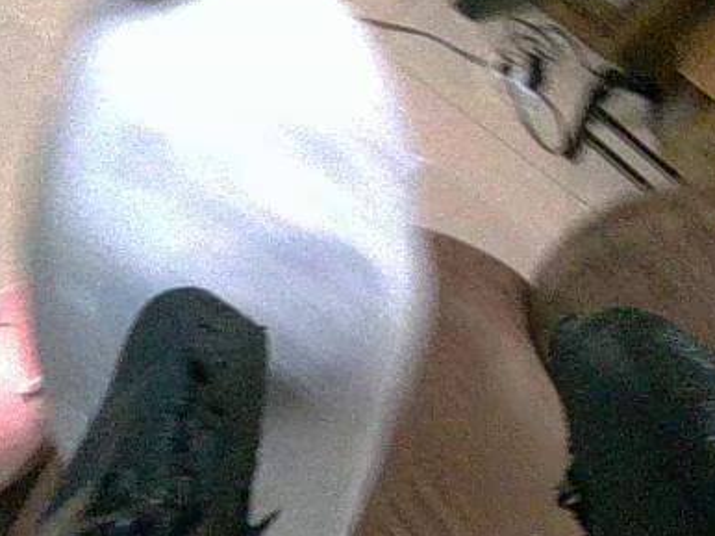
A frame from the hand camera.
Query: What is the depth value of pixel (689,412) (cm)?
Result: 7 cm
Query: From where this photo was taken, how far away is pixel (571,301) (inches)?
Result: 30 in
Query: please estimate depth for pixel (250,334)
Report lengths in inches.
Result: 4 in
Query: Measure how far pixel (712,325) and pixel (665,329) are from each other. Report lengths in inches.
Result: 26 in
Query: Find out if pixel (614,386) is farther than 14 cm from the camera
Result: no
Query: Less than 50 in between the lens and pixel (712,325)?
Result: yes
